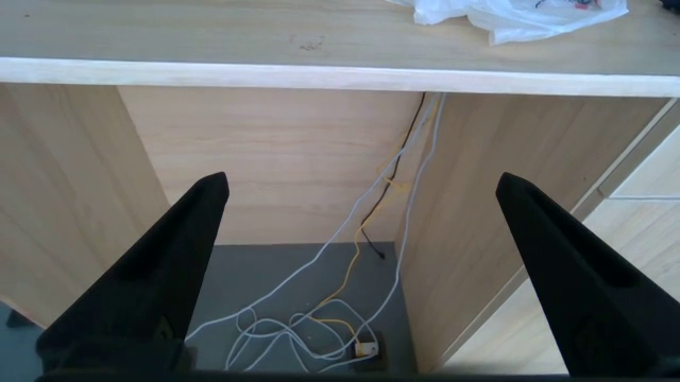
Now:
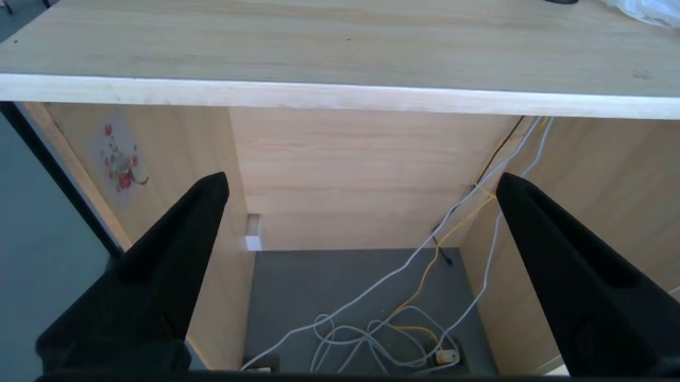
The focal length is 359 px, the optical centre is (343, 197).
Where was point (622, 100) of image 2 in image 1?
[187, 64]
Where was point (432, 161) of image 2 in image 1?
[342, 154]
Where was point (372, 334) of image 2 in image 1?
[292, 327]
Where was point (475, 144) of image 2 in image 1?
[381, 136]
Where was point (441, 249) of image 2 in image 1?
[371, 244]
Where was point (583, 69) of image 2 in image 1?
[210, 39]
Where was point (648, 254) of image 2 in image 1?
[501, 240]
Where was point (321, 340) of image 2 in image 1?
[241, 332]
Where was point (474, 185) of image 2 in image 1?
[392, 178]
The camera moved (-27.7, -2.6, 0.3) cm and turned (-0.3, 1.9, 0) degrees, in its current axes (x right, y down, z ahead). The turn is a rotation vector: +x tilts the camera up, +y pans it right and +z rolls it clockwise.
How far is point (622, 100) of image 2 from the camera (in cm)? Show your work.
In image 1: (187, 64)
Lens distortion: small
Corrected for the turn = (187, 64) rotated by (0.3, -1.9, 0) degrees = (172, 60)
Shift in x = 172 − 622 = -450 px
Pixels from centre = 172 − 343 = -171 px
Depth = (focal length × move right − pixels from centre × move ahead) ÷ shift = (359 × (-27.7) − (-171) × 0.3) ÷ (-450) = (-9944.3 − (-51.3)) ÷ (-450) = -9893 ÷ (-450) = 22.0 cm
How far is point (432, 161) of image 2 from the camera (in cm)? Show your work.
In image 1: (342, 154)
Lens distortion: small
Corrected for the turn = (342, 154) rotated by (0.3, -1.9, 0) degrees = (330, 152)
Shift in x = 330 − 432 = -102 px
Pixels from centre = 330 − 343 = -13 px
Depth = (focal length × move right − pixels from centre × move ahead) ÷ shift = (359 × (-27.7) − (-13) × 0.3) ÷ (-102) = (-9944.3 − (-3.9)) ÷ (-102) = -9940.4 ÷ (-102) = 97.5 cm
